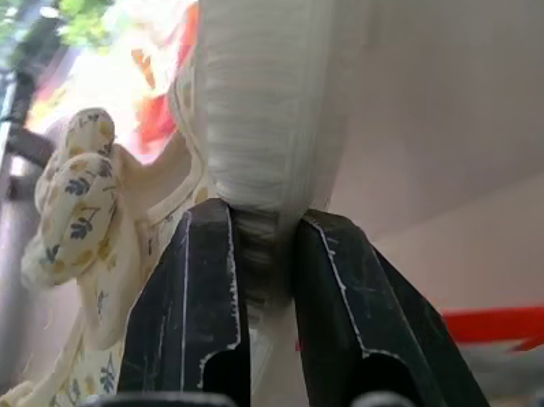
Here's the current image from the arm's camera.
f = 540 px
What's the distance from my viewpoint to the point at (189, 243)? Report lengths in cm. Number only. 7.5
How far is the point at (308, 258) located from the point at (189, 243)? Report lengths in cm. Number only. 1.8
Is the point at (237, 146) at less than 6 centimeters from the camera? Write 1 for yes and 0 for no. 0
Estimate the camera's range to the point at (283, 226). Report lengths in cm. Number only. 8.8
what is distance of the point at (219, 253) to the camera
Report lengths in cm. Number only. 7.4
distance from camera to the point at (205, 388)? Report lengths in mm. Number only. 62
